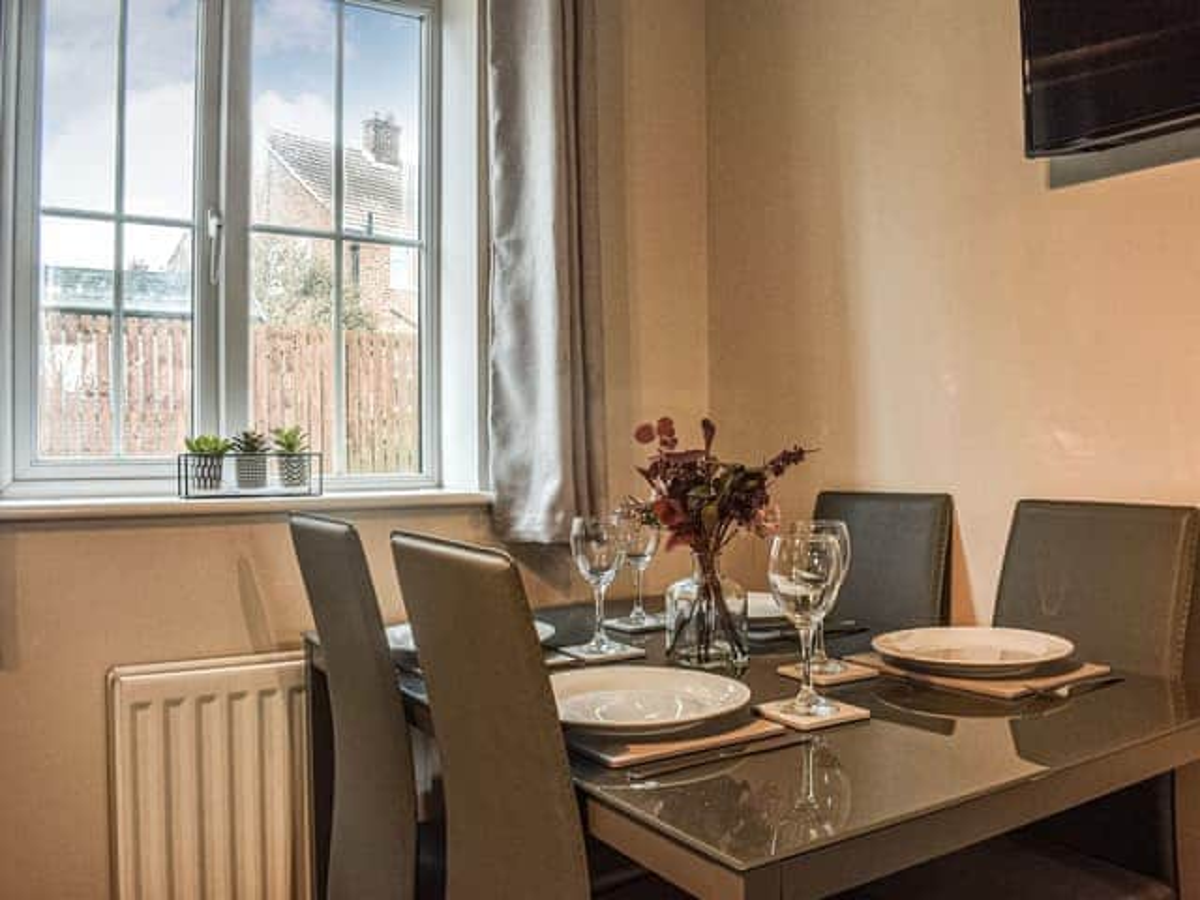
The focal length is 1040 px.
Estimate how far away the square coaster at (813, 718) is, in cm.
128.0
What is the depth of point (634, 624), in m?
1.978
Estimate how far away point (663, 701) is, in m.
1.335
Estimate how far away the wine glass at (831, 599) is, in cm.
152.2
